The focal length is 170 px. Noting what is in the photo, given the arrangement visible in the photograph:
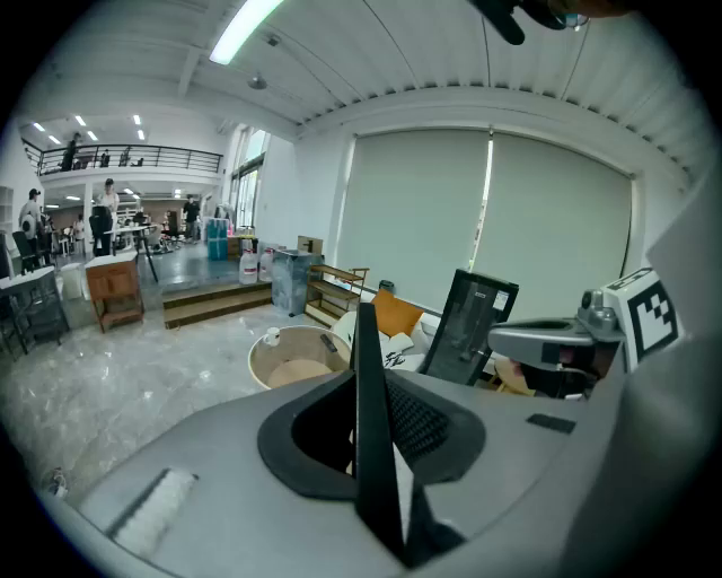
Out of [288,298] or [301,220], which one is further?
[301,220]

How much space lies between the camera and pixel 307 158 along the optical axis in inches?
86.12

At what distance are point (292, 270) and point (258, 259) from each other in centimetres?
129.1

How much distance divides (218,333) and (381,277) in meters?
1.967

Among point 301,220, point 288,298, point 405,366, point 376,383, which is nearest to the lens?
point 376,383

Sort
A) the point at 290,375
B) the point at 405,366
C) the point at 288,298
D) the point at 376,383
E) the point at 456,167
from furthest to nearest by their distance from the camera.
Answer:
the point at 288,298, the point at 456,167, the point at 405,366, the point at 290,375, the point at 376,383

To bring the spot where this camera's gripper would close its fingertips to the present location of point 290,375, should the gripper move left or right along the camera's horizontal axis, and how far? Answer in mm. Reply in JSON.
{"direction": "left", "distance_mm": 496}

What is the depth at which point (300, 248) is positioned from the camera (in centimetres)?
243.4

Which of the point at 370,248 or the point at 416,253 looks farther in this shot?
the point at 370,248

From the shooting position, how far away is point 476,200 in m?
1.411

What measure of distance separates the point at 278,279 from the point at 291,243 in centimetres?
83.0

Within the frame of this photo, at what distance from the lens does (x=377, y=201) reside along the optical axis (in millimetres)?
1976

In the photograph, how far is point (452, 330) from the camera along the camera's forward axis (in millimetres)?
1006

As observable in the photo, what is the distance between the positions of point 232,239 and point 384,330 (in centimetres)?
379.6

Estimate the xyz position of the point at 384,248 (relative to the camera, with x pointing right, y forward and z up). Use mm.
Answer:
(248, 2045, 487)

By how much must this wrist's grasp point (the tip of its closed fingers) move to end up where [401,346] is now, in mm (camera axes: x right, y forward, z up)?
(321, 1336, -455)

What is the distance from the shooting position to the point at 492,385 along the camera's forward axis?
1.251 m

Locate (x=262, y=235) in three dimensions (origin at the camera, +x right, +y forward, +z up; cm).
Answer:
(-209.0, 312.8, 109.9)

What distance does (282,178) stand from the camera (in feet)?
8.392

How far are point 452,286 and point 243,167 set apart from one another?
6292mm

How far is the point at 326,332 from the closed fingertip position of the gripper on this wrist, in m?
1.140

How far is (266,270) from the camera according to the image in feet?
8.141

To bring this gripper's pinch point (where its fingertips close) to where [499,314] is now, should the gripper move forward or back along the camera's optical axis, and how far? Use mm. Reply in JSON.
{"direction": "forward", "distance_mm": 728}

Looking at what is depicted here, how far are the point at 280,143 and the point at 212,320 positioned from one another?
324.0cm

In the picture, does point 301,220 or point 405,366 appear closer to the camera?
point 405,366

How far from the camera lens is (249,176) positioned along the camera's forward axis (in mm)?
3796

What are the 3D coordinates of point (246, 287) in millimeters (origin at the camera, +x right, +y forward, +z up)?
(-1707, 2198, 20)
